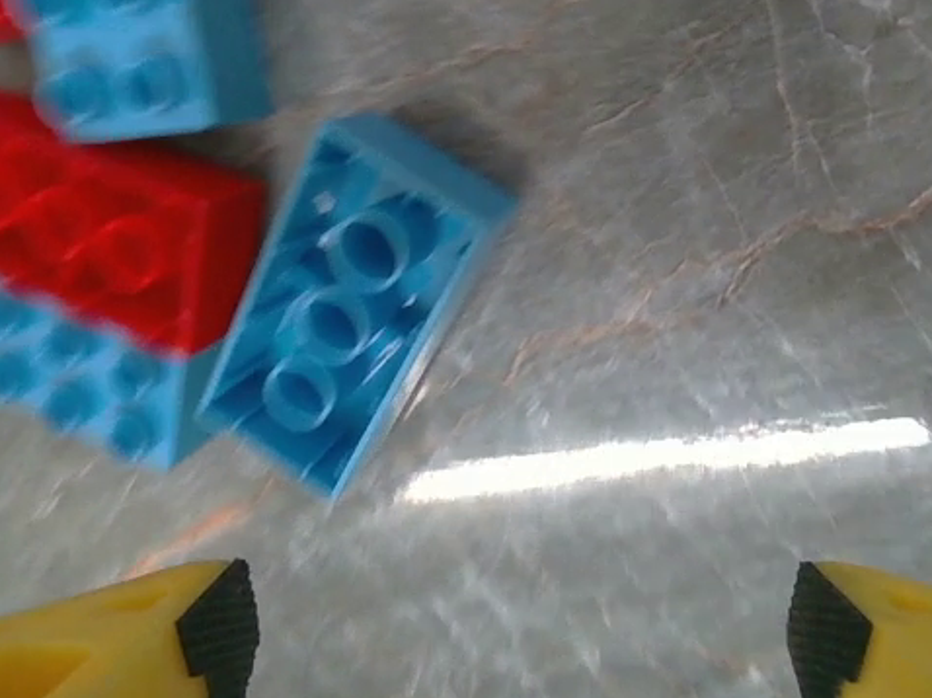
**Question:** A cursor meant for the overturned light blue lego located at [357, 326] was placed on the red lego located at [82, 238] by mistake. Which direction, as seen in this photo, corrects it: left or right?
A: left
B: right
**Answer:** B

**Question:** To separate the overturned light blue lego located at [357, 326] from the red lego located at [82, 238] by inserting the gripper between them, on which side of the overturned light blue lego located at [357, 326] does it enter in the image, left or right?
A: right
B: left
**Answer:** B

